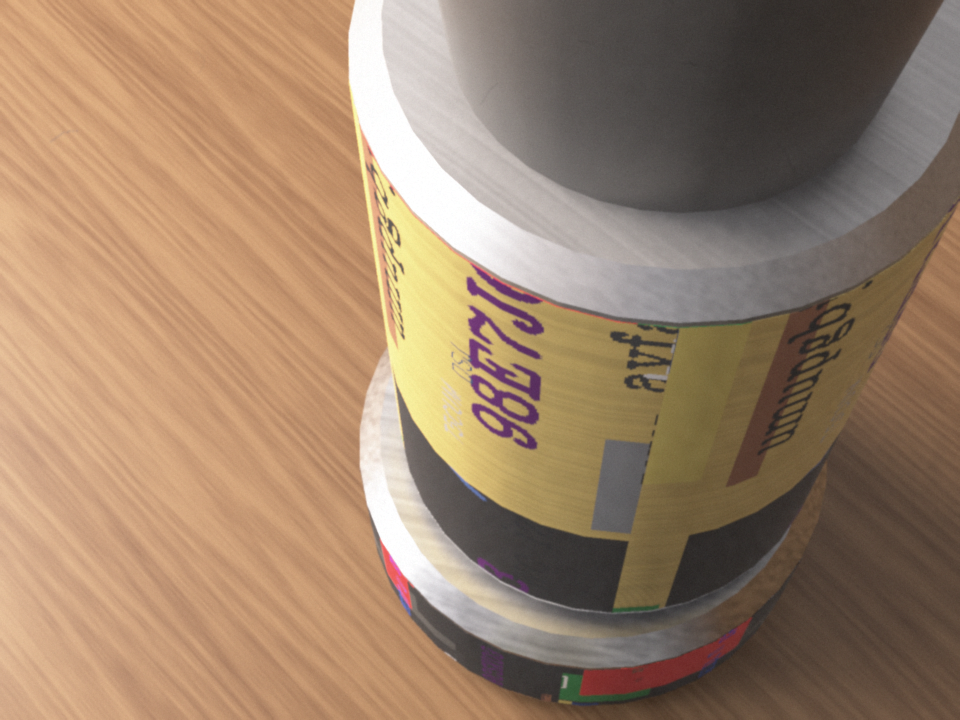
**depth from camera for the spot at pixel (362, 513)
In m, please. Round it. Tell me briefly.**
0.29 m.

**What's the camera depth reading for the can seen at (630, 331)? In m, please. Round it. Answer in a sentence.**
I'd estimate 0.15 m.

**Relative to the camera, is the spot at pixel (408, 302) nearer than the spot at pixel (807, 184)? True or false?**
false

